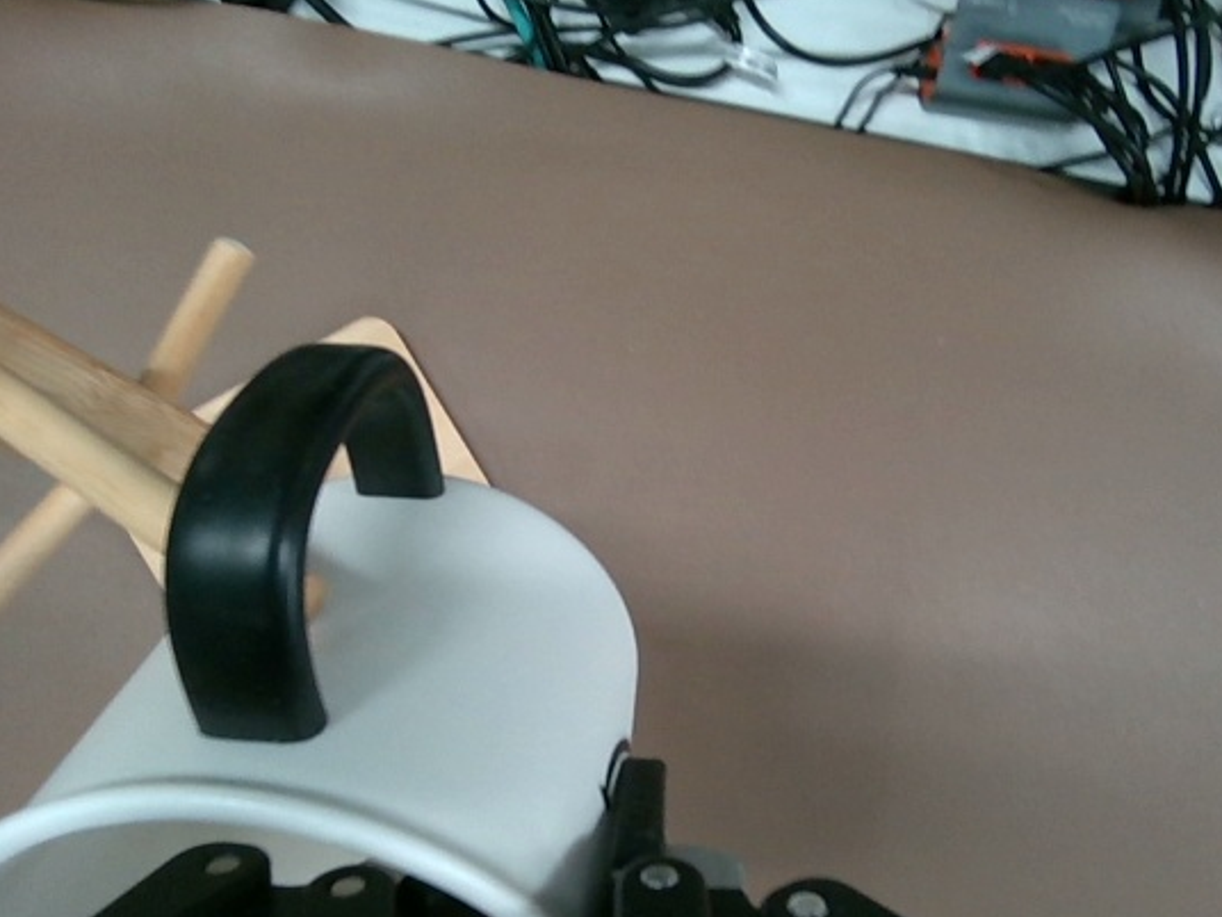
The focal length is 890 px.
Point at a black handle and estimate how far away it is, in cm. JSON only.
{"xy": [324, 395], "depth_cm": 11.4}
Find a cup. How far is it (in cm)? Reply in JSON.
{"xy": [432, 737], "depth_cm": 11.9}
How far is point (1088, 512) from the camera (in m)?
0.50
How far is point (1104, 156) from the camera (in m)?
0.53
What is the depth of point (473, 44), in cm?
49.0
